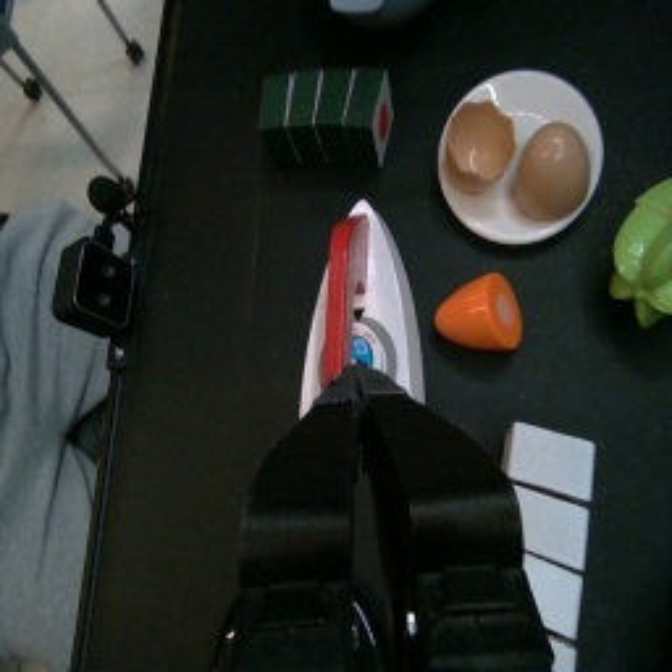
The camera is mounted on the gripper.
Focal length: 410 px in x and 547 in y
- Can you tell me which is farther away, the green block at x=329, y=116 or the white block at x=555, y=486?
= green block
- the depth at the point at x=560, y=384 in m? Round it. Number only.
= 0.24
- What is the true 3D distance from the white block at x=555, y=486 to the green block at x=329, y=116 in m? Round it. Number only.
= 0.22
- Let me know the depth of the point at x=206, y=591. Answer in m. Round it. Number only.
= 0.27
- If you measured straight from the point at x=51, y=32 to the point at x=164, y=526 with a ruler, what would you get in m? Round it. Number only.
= 1.91
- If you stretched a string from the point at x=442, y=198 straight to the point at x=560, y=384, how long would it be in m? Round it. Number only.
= 0.12
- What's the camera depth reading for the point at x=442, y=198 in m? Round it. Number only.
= 0.29
